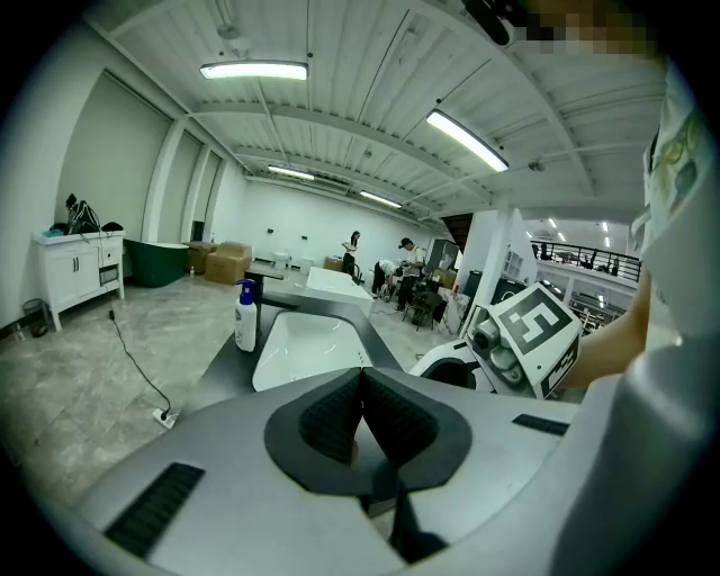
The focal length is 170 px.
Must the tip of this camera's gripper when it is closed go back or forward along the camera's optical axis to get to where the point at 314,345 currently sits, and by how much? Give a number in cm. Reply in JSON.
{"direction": "forward", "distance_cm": 50.2}

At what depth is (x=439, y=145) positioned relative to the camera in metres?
2.023

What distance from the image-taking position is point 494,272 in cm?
263.0

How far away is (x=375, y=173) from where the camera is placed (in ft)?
11.925

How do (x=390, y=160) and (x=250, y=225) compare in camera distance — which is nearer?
(x=390, y=160)

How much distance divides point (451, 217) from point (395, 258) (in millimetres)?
2035

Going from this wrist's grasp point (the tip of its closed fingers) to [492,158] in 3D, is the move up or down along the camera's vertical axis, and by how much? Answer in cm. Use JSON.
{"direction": "up", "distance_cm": 164.4}

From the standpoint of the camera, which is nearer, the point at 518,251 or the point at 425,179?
the point at 425,179

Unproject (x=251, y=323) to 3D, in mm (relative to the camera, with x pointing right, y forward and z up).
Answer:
(-254, 353, -85)

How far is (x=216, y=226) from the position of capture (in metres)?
3.502

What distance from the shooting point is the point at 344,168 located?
3.669 meters

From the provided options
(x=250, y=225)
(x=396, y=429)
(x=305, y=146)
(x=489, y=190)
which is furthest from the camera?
(x=250, y=225)

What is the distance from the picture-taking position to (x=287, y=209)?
15.387ft

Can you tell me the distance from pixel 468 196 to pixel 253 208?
587.2 cm

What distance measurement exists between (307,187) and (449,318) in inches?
200.06

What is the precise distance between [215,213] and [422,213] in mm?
5728

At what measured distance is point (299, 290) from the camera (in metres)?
3.353

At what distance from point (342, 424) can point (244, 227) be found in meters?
6.017

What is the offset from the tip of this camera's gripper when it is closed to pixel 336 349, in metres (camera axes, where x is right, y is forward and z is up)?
(-0.095, 0.495, -0.177)

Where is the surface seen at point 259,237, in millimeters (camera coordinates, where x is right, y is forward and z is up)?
(-3122, 4706, 1525)

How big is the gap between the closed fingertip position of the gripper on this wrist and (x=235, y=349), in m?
0.415

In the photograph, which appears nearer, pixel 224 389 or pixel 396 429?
pixel 396 429

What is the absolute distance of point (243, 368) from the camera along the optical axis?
313 millimetres

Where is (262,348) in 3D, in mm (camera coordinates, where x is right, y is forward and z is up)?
(-259, 402, -163)

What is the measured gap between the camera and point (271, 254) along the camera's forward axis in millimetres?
4874

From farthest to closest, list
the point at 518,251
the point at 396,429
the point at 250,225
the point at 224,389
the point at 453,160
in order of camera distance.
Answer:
the point at 250,225 > the point at 518,251 > the point at 453,160 > the point at 224,389 > the point at 396,429

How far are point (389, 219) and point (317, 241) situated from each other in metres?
2.332
